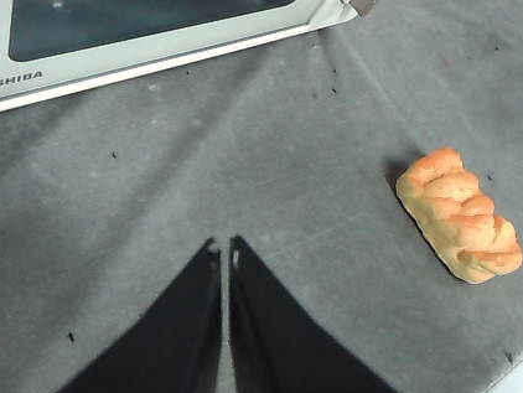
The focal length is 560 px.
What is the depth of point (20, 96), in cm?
35.1
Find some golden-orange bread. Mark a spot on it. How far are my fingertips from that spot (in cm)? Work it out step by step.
Where the fingertips would meet: at (225, 233), depth ≈ 13.3 cm
Golden-orange bread: at (474, 242), depth ≈ 41.1 cm
Forward = object depth − fingertip depth = 41.1 − 13.3 = 27.8 cm
Right of the fingertips ≈ 18.0 cm
Down from the fingertips ≈ 6.2 cm
Straight-line distance = √(forward² + right² + down²) = √(27.8² + 18.0² + 6.2²) = 33.7 cm
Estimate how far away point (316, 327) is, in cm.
8.1
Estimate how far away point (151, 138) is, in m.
0.411
